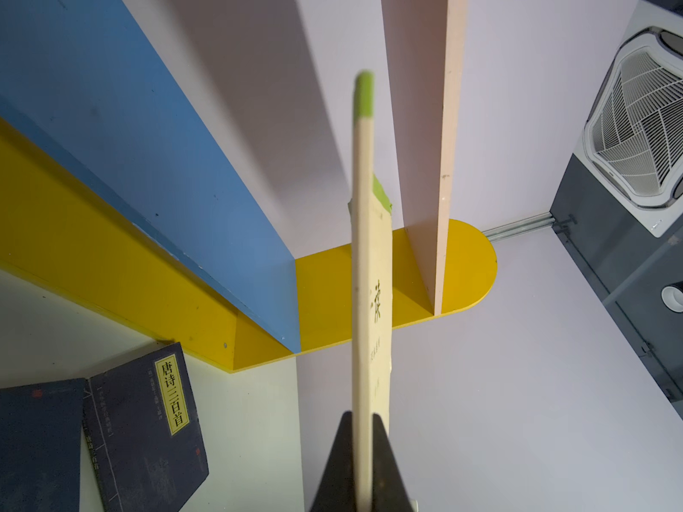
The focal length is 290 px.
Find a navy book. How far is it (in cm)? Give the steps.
Position in the image: (142, 429)
Endpoints: (90, 447), (198, 422)
Size in pixels = √((198 − 90)² + (447 − 422)²) = 111 px
Physical size ≈ 13.8 cm
Depth = focal length × physical size ÷ size in pixels = 290 × 13.8 ÷ 111 = 36.1 cm
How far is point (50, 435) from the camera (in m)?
0.252
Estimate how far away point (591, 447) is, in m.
0.695
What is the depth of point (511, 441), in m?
0.731
